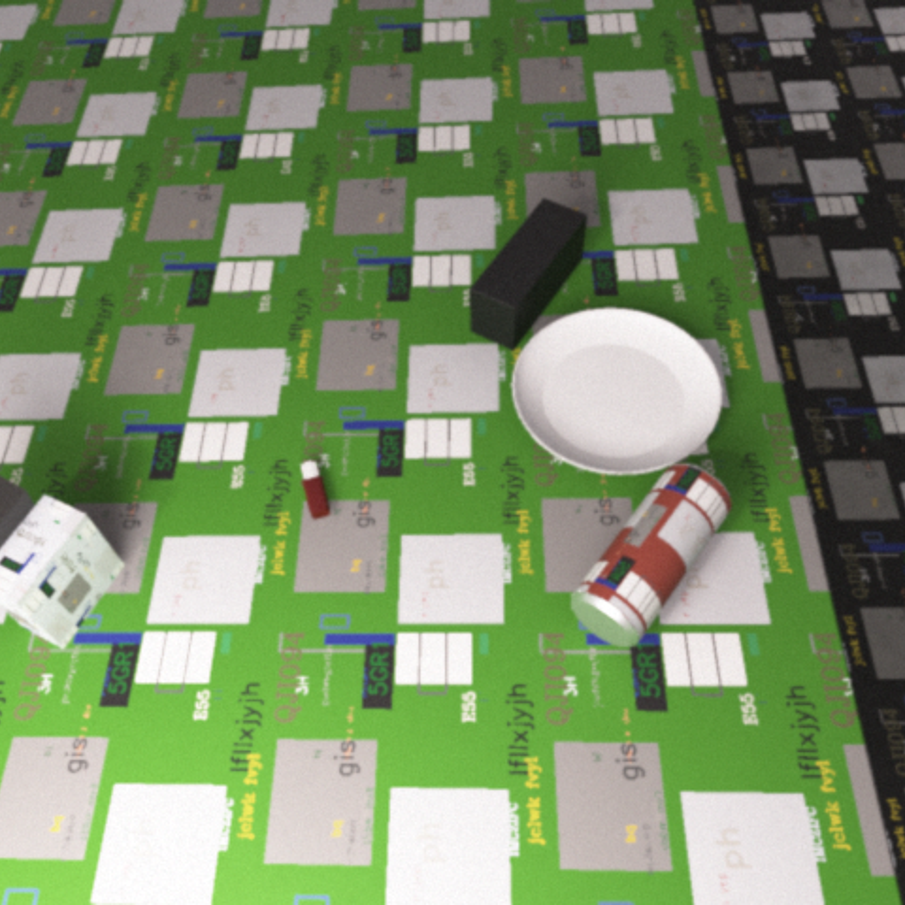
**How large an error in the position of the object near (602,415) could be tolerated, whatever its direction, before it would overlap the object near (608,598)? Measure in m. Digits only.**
0.009

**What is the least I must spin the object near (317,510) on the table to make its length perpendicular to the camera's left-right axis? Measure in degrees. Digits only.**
13

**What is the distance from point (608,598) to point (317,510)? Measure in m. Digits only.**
0.231

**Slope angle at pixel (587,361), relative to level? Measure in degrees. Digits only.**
0

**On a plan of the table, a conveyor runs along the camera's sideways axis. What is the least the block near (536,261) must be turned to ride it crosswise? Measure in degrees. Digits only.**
36

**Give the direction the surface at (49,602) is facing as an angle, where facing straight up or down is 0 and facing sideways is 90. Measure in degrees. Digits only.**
90

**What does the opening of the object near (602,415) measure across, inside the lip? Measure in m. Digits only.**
0.162

